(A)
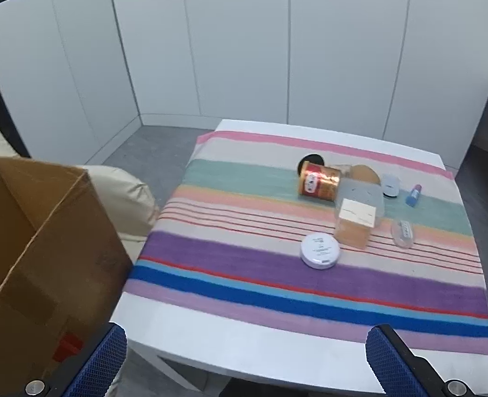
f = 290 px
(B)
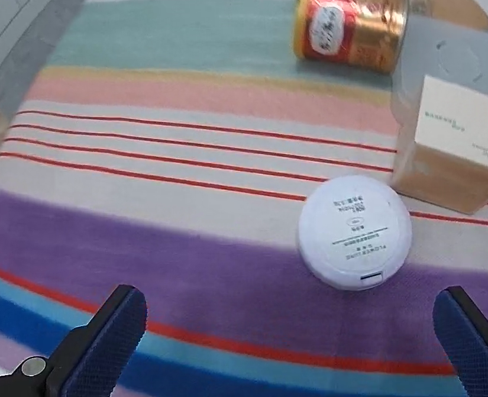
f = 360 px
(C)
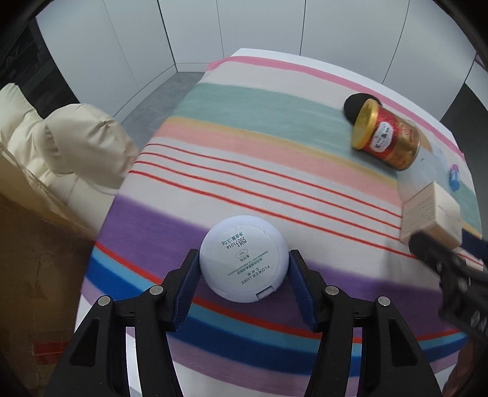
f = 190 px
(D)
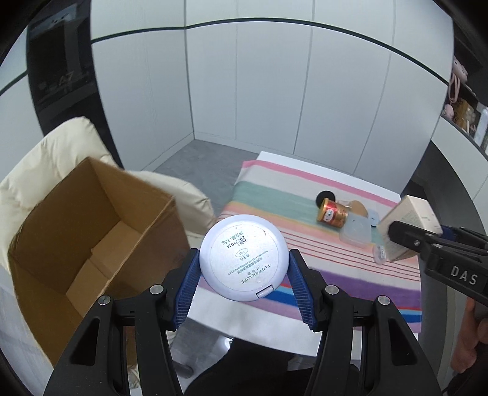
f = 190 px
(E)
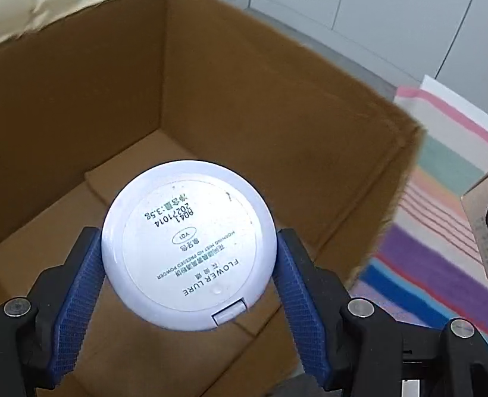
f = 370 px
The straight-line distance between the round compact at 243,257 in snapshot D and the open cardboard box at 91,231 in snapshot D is 44.9 centimetres.
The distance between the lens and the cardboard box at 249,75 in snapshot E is 32.4 centimetres.
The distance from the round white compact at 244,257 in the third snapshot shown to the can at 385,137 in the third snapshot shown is 15.7 centimetres.
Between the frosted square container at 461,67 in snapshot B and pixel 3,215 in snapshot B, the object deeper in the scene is pixel 3,215 in snapshot B.
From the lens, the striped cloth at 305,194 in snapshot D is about 48.1 centimetres away.
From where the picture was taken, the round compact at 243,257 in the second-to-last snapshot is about 10.8 centimetres away.
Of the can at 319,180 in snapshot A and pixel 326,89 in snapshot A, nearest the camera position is the can at 319,180 in snapshot A.
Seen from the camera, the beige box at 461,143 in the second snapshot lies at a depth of 13.4 centimetres.
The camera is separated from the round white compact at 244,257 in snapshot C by 10.8 centimetres.
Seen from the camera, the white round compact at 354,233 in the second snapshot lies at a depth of 16.1 centimetres.
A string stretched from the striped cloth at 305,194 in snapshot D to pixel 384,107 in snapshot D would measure 90.5 centimetres.
